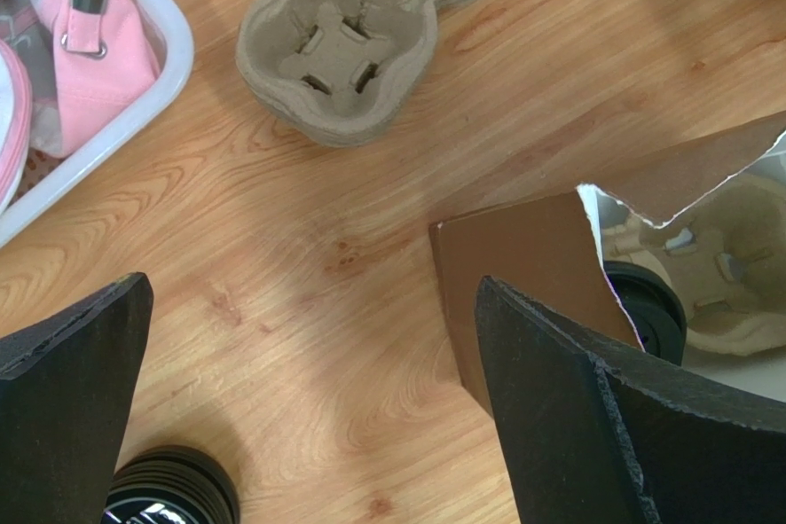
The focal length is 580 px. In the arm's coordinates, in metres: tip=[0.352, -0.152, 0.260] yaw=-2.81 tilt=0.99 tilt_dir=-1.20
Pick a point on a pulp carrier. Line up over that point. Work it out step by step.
Pulp carrier: pixel (739, 265)
Spot straight below the gripper: (336, 284)
Offset right in the image: about 0.258 m
Offset up in the image: about 0.015 m
Image right, in the arm's axes = (cos(yaw), sin(yaw)) = (cos(-2.81), sin(-2.81)) = (-0.946, -0.326)
Image up, in the arm's axes = (-sin(yaw), cos(yaw)) = (0.326, -0.946)
Move = offset right * image right + offset up * image up = 0.258 * (-0.946, -0.326) + 0.015 * (0.326, -0.946) = (-0.239, -0.098) m
New position = tip + move = (0.352, -0.152) + (-0.239, -0.098) = (0.113, -0.250) m
Distance to move = sqrt((-0.239)^2 + (-0.098)^2) = 0.258 m
Lined up before the move (within 0.02 m)? 0.258 >= 0.02, so no
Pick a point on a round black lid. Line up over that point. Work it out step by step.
Round black lid: pixel (652, 308)
Spot straight below the gripper: (336, 284)
Offset right in the image: about 0.144 m
Offset up in the image: about -0.007 m
Image right, in the arm's axes = (cos(yaw), sin(yaw)) = (cos(-2.81), sin(-2.81)) = (-0.946, -0.326)
Image up, in the arm's axes = (-sin(yaw), cos(yaw)) = (0.326, -0.946)
Move = offset right * image right + offset up * image up = 0.144 * (-0.946, -0.326) + (-0.007) * (0.326, -0.946) = (-0.139, -0.040) m
New position = tip + move = (0.352, -0.152) + (-0.139, -0.040) = (0.213, -0.192) m
Distance to move = sqrt((-0.139)^2 + (-0.040)^2) = 0.145 m
Lined up before the move (within 0.02 m)? 0.145 >= 0.02, so no
